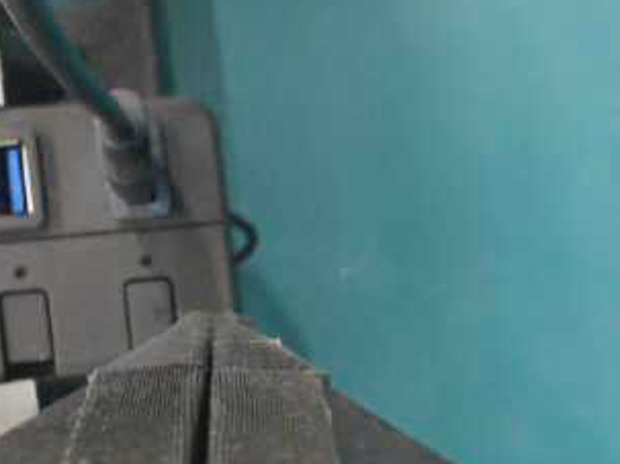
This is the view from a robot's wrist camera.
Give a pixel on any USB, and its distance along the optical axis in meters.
(131, 156), 0.20 m

